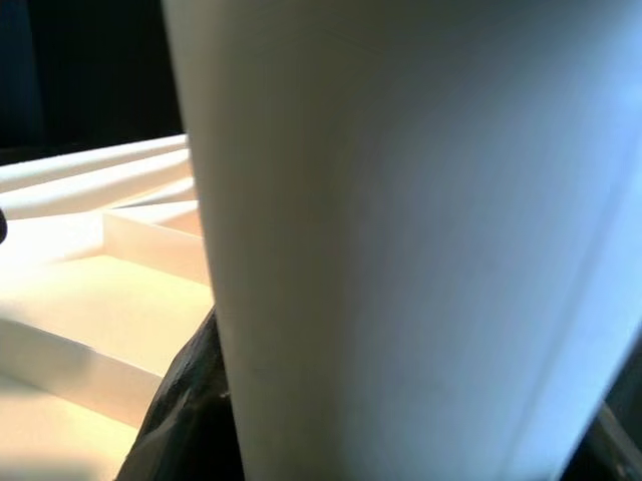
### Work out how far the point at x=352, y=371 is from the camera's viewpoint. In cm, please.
5.7cm

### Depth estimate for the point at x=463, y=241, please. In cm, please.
4.8cm

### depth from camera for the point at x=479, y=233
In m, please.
0.048m

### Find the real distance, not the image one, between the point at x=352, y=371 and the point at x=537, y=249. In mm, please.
29mm

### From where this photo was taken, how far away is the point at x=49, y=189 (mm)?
347mm

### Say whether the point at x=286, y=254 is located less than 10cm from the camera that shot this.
Yep

